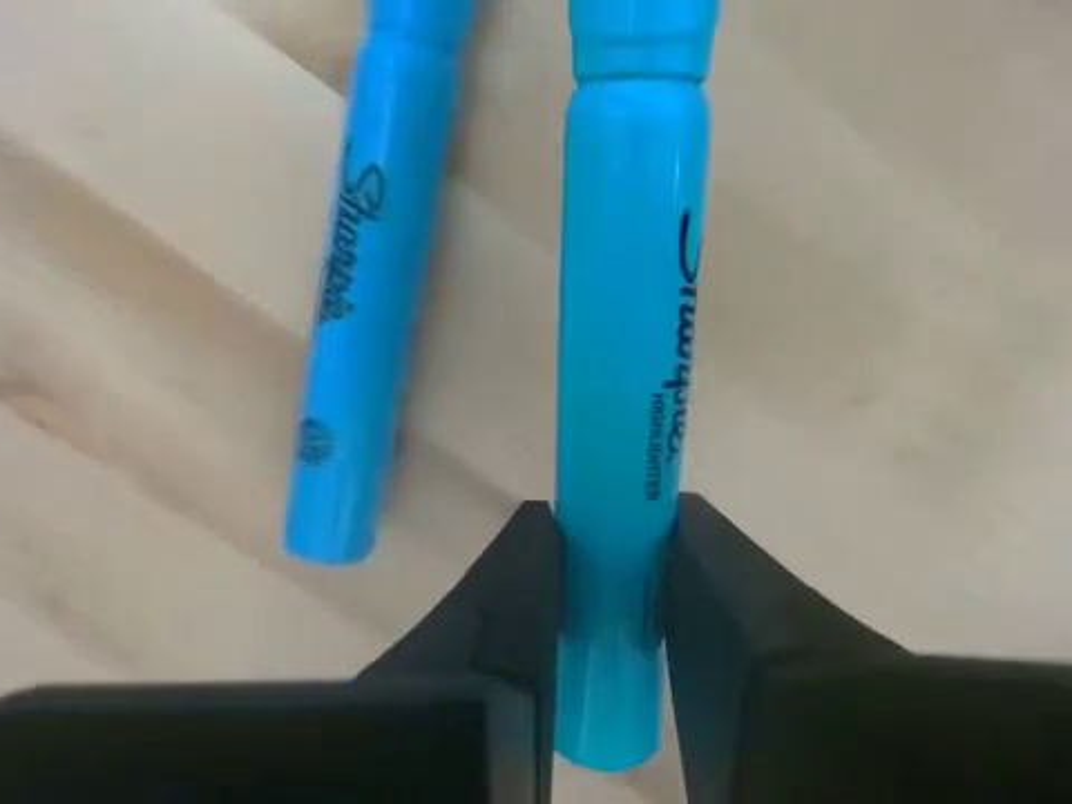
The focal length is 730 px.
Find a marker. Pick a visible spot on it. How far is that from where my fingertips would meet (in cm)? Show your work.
Where the fingertips would meet: at (599, 530), depth ≈ 10.9 cm
Marker: at (336, 436), depth ≈ 12.8 cm
Forward = object depth − fingertip depth = 12.8 − 10.9 = 1.9 cm
Right of the fingertips ≈ -4.5 cm
Down from the fingertips ≈ -1.3 cm
Total distance = √(forward² + right² + down²) = √(1.9² + (-4.5)² + (-1.3)²) = 5.1 cm
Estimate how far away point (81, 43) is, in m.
0.129
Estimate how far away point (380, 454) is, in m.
0.135
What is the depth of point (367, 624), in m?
0.165
